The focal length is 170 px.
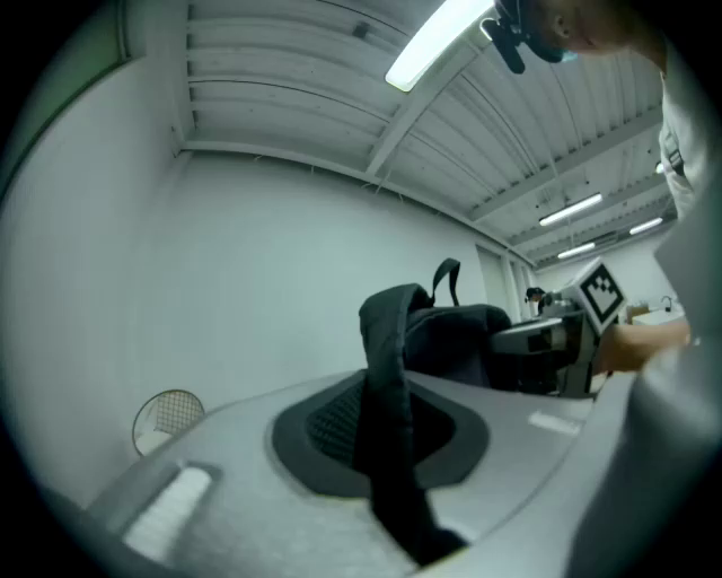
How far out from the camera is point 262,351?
105.7 centimetres

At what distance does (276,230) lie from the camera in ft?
4.201

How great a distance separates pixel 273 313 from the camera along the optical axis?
1149mm

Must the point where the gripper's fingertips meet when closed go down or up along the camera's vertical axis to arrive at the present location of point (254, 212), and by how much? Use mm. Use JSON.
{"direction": "up", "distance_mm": 686}

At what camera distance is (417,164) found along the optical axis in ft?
5.370

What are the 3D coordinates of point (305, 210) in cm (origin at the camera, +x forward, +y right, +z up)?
(142.8, -53.9, 70.6)

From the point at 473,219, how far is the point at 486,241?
918 millimetres

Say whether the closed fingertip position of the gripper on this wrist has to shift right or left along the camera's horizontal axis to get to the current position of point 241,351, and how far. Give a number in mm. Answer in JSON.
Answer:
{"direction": "left", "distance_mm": 857}

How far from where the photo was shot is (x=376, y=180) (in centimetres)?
166.1

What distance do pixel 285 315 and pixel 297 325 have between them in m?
0.113

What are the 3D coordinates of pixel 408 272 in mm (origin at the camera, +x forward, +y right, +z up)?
(1786, 478, 164)

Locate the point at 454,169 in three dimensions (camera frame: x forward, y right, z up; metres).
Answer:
(1.661, 1.073, 1.415)

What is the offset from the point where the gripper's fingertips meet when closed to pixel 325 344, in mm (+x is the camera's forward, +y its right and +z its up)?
(1155, -309, -389)

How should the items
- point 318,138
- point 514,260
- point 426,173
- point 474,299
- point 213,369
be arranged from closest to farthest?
point 213,369, point 318,138, point 426,173, point 474,299, point 514,260

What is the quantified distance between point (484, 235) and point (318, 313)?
3455mm

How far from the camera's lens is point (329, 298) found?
136.1 cm

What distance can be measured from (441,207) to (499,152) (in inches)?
39.28

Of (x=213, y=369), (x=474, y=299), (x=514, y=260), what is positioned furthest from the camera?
(x=514, y=260)

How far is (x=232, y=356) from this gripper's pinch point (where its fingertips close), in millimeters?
1313

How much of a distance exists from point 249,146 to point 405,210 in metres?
1.825

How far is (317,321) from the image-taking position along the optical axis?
1279mm

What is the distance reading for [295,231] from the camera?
53.04 inches

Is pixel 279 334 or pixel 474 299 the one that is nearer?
pixel 279 334

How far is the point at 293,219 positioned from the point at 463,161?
6.405 ft

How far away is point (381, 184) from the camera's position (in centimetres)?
172.3

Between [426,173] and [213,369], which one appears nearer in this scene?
[213,369]
